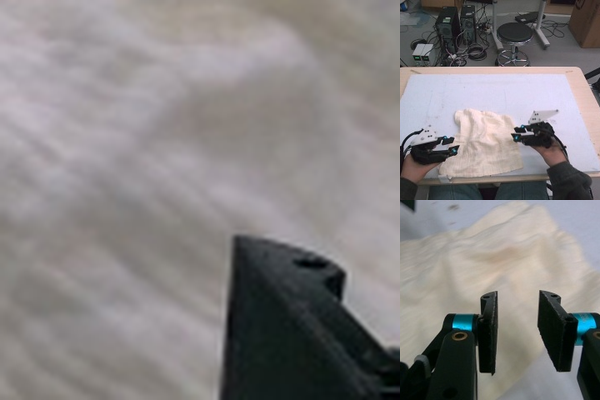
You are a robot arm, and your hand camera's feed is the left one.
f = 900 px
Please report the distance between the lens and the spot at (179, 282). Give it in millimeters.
193 mm

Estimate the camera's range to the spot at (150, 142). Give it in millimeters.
203 mm

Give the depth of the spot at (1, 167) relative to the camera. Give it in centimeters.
18.4 cm

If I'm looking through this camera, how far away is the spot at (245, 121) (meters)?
0.223 m

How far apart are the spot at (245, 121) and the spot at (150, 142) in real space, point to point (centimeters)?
2.9 cm

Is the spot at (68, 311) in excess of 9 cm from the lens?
Yes

